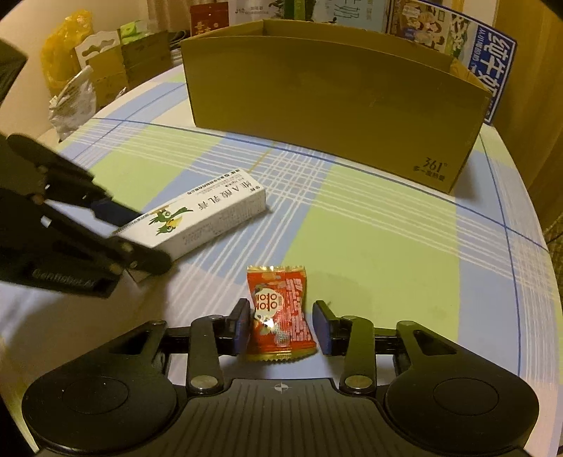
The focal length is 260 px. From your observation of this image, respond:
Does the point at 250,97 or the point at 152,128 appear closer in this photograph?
the point at 250,97

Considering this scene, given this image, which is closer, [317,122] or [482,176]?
[317,122]

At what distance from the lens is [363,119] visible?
9.22 inches

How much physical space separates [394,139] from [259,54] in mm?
163

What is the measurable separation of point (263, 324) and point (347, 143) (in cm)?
21.5

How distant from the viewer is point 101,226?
21.8cm

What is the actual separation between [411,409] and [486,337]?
0.585 ft

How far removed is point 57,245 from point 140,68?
1320mm

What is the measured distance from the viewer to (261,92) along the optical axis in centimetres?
25.4

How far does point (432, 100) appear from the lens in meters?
0.18

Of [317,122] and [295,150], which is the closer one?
[317,122]

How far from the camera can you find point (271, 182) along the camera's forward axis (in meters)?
0.26

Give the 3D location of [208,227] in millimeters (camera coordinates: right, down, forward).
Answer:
(-56, -12, 198)

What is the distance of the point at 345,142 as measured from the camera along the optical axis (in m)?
0.27

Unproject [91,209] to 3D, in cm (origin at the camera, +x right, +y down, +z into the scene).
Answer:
(-14.1, -2.5, 15.9)

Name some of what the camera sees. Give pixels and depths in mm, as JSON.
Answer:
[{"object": "white round emblem", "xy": [267, 301], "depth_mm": 145}, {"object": "large open brown cardboard box", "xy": [334, 105], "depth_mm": 235}]

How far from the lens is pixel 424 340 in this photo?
3.08 inches

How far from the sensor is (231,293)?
0.596 feet
